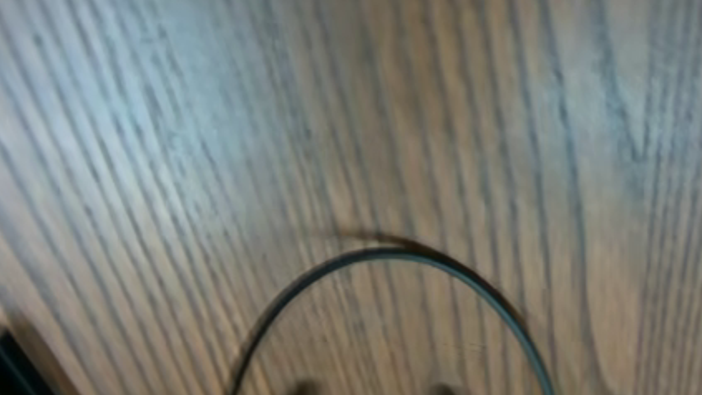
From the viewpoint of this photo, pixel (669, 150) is 128 millimetres away.
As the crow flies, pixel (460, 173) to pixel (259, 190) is 54 millimetres.
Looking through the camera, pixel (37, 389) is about 195 millimetres away.
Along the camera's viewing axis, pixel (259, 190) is 149 millimetres out.
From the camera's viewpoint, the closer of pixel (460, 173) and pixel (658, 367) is pixel (460, 173).
